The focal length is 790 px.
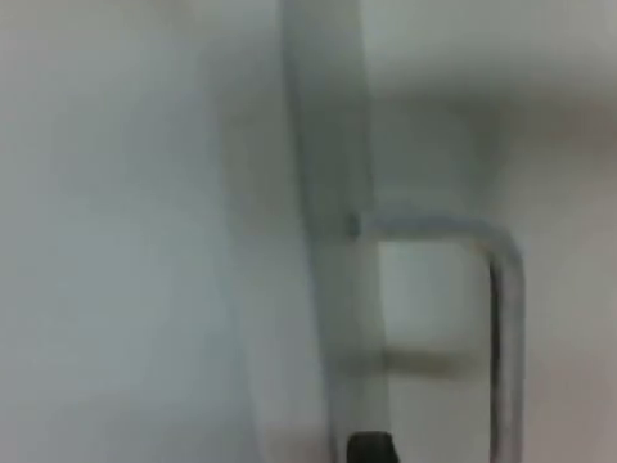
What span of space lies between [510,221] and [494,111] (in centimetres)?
2.3

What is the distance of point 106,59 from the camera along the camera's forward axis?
0.624 ft

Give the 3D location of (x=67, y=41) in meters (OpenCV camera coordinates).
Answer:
(-0.058, -0.045, 0.191)

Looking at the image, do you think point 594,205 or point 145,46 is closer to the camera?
point 594,205

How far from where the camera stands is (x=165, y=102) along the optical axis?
0.195 m

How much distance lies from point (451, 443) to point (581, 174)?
6.9 cm

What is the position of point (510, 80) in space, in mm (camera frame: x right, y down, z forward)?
(40, -30, 161)

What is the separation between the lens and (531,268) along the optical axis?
6.62 inches

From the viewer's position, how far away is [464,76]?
0.163 meters

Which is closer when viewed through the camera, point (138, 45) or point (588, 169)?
point (588, 169)

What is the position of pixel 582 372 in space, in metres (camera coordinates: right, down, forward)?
(0.059, 0.030, 0.170)

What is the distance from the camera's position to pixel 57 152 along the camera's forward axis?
0.202m

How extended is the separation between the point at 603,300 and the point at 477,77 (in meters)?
0.053

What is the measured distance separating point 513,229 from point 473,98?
0.094 ft

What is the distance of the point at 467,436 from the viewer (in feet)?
0.601

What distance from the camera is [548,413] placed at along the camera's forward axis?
17.5cm

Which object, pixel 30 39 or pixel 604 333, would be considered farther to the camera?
pixel 30 39

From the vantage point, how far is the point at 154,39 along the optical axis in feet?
0.608

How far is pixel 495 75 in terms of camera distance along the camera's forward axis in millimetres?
161

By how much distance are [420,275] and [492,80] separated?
4.9 cm

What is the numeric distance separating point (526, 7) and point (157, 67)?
85 millimetres
